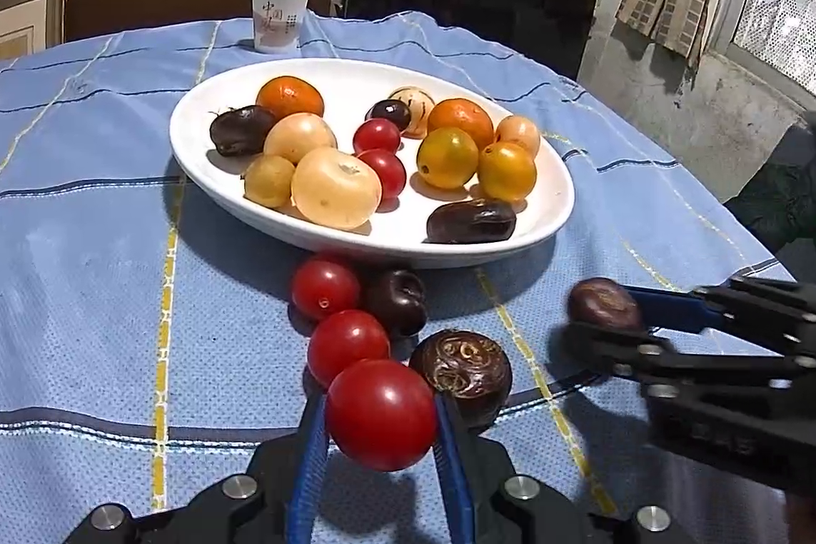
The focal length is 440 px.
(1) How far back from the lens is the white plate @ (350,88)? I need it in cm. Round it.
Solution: The white plate @ (350,88) sits about 34 centimetres away.
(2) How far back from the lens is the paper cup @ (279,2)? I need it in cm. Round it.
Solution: The paper cup @ (279,2) sits about 40 centimetres away.
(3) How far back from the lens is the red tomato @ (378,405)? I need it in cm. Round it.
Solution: The red tomato @ (378,405) sits about 10 centimetres away.
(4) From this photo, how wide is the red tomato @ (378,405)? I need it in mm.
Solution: The red tomato @ (378,405): about 28 millimetres.
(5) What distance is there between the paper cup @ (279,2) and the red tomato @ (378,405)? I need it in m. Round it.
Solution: Approximately 0.47 metres.
